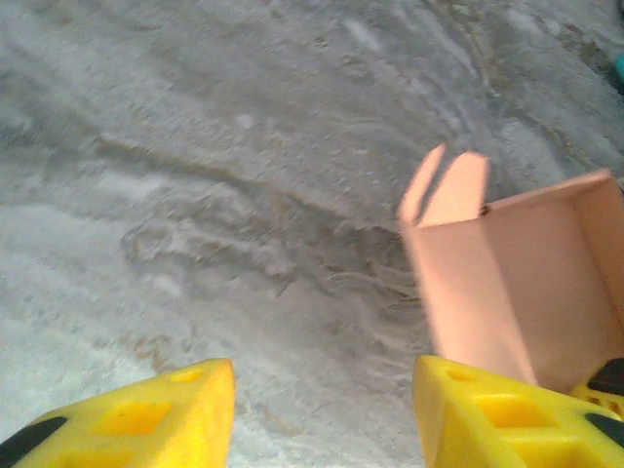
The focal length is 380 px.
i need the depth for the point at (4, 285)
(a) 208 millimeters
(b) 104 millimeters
(a) 208 millimeters
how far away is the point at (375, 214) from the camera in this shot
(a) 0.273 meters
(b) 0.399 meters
(a) 0.273 meters
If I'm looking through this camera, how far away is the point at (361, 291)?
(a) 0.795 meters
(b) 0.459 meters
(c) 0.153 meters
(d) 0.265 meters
(d) 0.265 meters
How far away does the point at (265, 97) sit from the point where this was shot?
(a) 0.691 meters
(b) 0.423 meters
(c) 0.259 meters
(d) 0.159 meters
(c) 0.259 meters
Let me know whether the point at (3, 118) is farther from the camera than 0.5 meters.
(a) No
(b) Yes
(a) No
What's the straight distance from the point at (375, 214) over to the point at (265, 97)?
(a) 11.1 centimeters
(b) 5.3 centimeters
(a) 11.1 centimeters
